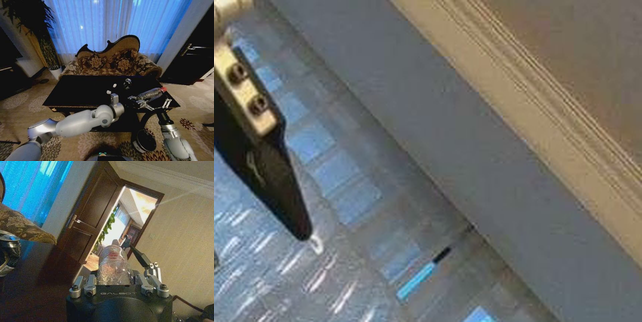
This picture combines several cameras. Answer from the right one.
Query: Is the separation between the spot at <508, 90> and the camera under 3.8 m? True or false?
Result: true
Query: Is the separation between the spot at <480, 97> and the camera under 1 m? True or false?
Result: false
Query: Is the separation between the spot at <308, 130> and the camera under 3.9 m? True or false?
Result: true
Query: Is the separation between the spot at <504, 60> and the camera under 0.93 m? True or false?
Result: false
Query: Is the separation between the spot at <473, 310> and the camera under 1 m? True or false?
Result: false
